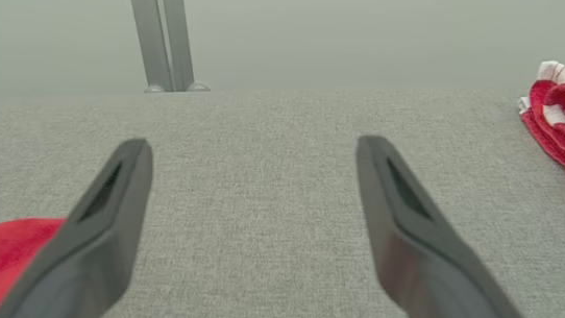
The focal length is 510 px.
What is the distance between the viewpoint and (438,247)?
8.3cm

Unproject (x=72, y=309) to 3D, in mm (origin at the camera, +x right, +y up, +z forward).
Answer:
(-30, -22, 74)

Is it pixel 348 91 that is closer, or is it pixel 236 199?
pixel 236 199

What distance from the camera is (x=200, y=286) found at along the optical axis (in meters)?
0.275

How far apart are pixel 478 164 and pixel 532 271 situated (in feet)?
0.316

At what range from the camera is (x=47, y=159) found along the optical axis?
38.1cm

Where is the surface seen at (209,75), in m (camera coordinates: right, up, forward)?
(-0.117, 0.132, 0.801)

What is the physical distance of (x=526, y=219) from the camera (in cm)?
31.5

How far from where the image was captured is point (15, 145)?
1.317 ft

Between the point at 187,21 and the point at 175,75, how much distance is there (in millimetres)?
94

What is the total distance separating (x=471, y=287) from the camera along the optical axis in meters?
0.077

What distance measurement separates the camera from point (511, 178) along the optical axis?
1.138ft

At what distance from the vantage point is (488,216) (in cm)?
31.6

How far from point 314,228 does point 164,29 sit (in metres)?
0.552

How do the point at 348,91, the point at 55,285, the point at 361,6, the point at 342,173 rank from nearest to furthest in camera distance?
the point at 55,285 < the point at 342,173 < the point at 348,91 < the point at 361,6

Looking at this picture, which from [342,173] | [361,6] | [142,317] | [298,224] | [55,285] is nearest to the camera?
[55,285]

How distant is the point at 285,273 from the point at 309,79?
554 mm

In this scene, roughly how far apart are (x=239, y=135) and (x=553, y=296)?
23.0 cm

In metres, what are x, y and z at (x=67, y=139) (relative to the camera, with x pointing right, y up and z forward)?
(-0.176, 0.016, 0.408)

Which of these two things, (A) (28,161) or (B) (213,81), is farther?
(B) (213,81)

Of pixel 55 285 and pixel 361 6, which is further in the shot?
pixel 361 6

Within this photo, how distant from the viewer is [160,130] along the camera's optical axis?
415 millimetres

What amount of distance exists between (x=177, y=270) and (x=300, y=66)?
0.552m
